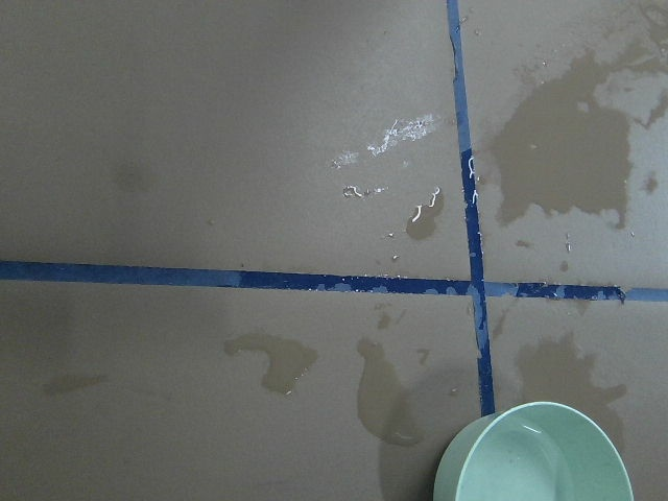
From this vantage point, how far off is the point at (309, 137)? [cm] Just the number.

31.5

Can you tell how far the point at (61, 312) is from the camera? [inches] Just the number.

9.9

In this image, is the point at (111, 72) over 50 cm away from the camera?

no

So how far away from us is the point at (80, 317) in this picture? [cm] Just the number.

25.5

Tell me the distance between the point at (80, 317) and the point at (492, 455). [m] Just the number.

0.253

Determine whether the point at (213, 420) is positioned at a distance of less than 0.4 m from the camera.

yes

